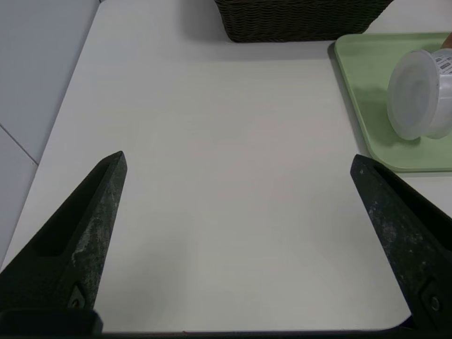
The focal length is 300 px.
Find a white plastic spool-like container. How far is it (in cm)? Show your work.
Location: (430, 80)
Edges: (429, 52), (429, 137)
Apparent size = 137 - 52 = 85 px
True size ~ 9.3 cm
Distance = focal length * true size / apparent size = 300 * 9.3 / 85 = 32.8 cm
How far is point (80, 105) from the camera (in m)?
0.452
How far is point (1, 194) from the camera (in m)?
0.324
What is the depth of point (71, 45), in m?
0.496
